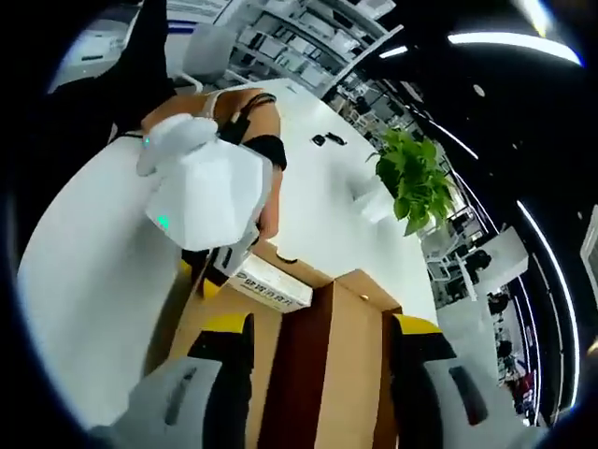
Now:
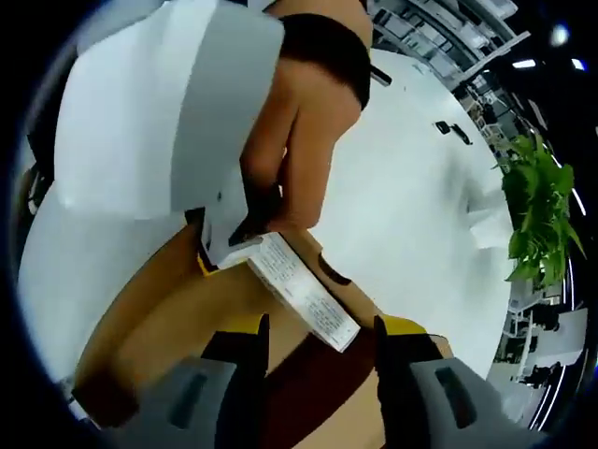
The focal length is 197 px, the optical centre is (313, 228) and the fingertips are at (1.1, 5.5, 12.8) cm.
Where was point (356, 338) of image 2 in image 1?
[313, 296]
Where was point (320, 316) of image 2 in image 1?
[289, 288]
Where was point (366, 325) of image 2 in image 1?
[316, 286]
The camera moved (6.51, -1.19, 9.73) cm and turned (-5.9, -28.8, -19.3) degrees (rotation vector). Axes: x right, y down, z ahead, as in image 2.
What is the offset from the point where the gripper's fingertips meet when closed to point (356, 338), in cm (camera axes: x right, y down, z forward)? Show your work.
Match in image 1: (313, 296)
Lens distortion: too large to triangulate
Estimated depth ≈ 15.5 cm
Right of the camera ≈ 3.8 cm
Down from the camera ≈ 9.9 cm
Offset = (right, down, depth) − fingertips = (3.8, 9.9, 15.5) − (1.1, 5.5, 12.8) = (2.7, 4.4, 2.7) cm
If I closed now, would that point be between the fingertips? no
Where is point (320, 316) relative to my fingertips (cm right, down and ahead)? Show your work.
Match in image 1: (289, 288)
Lens distortion: small
Corrected for the turn = (289, 288) rotated by (5.9, 28.8, 19.3) degrees = (373, 274)
Parallax in x = 373 − 320 = 53 px
Pixels from centre = 373 − 313 = 60 px
Depth = (focal length × move right − pixels from centre × move ahead) ÷ parallax = (197 × 6.51 − 60 × 9.73) ÷ 53 = (1282.47 − 583.8) ÷ 53 = 698.67 ÷ 53 = 13.2 cm
Right of the camera ≈ 0.5 cm
Down from the camera ≈ 6.3 cm
Offset = (right, down, depth) − fingertips = (0.5, 6.3, 13.2) − (1.1, 5.5, 12.8) = (-0.6, 0.8, 0.4) cm
If I closed now, would that point be between the fingertips? yes
